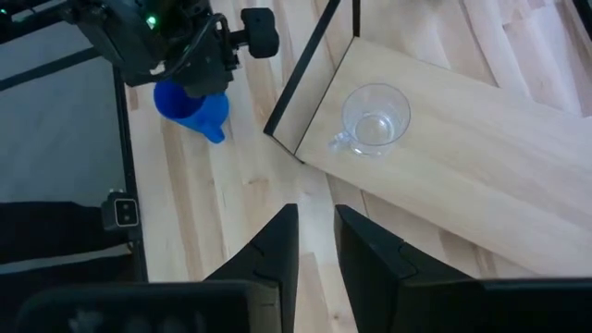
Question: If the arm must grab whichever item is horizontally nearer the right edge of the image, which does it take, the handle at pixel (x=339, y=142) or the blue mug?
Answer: the handle

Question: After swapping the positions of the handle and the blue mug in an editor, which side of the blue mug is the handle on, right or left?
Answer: left

